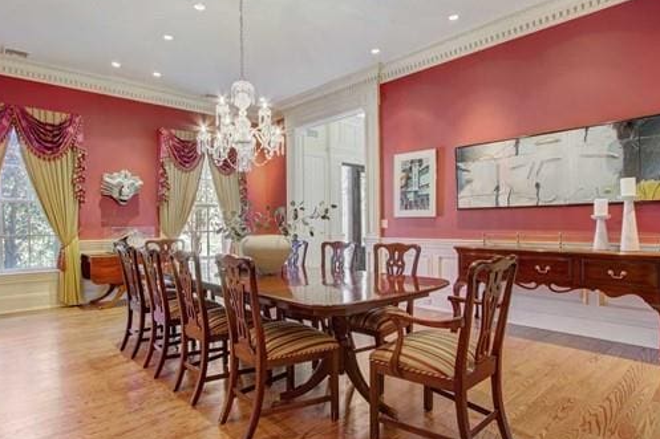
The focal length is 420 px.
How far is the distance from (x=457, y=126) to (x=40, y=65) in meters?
5.23

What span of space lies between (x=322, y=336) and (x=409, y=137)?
3591 mm

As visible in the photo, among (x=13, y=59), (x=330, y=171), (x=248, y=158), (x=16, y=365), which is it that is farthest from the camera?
(x=330, y=171)

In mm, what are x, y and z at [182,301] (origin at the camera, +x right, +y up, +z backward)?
(-1014, -567, -2867)

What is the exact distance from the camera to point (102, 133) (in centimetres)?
588

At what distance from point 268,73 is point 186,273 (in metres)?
4.00

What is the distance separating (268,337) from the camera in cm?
234

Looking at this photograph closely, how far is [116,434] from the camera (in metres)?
2.23

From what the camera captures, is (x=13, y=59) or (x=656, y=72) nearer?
(x=656, y=72)

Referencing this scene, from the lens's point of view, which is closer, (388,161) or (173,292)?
(173,292)

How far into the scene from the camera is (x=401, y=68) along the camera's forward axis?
540 cm

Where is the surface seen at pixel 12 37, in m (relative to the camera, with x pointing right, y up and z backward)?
(-3.46, 1.98, -4.58)

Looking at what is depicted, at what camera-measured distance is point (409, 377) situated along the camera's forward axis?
1.98 m

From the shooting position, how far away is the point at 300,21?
14.3 ft

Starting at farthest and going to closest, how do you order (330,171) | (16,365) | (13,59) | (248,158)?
(330,171), (13,59), (248,158), (16,365)

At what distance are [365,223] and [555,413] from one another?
371 centimetres

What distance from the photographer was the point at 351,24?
14.6 ft

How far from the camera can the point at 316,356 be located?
227 cm

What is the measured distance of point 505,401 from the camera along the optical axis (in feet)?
8.54

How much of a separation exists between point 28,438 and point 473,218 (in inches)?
168

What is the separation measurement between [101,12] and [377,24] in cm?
273

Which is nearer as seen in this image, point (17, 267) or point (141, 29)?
point (141, 29)

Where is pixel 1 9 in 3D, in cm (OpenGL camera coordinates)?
(-311, 199, -399)
